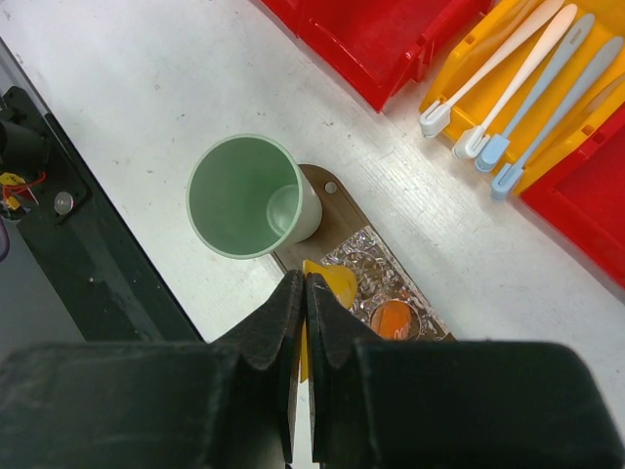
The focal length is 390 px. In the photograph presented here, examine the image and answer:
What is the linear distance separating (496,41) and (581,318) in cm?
25.9

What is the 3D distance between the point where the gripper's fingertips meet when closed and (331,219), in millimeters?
236

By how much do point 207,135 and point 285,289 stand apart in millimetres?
372

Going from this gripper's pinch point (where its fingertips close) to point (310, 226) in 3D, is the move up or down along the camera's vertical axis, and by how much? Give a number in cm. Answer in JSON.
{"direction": "up", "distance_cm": 2.5}

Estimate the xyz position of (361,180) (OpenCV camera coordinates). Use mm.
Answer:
(54, -55, 401)

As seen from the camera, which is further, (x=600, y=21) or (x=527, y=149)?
(x=600, y=21)

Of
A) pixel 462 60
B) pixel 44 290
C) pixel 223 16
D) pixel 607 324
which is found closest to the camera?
pixel 462 60

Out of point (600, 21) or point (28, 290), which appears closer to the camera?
point (600, 21)

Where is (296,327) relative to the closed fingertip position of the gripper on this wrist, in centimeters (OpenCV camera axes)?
(-0.1, 0.5, -5.2)

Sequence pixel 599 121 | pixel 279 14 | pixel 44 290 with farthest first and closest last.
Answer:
1. pixel 44 290
2. pixel 279 14
3. pixel 599 121

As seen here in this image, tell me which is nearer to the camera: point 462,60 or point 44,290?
point 462,60

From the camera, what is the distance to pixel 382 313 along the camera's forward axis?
27.9cm

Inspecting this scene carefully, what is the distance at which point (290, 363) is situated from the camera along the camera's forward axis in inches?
3.43

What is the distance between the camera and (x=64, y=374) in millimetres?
31

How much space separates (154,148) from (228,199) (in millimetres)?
210

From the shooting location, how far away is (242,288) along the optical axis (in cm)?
43.3

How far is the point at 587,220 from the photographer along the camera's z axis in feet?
1.008

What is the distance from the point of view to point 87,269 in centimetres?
48.7

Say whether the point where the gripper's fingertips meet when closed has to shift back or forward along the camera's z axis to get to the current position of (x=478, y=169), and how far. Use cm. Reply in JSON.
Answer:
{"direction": "forward", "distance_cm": 17.2}

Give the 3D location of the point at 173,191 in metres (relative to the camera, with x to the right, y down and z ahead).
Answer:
(-0.164, -0.049, 0.459)

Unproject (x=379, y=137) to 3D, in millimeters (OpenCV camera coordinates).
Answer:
(71, -99, 398)

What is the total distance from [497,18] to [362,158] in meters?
0.166

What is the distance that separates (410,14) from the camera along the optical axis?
1.276 feet

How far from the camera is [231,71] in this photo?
17.47 inches

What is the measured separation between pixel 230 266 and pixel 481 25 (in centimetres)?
33.3

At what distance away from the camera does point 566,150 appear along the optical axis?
28.8 centimetres

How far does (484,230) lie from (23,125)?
23.26 inches
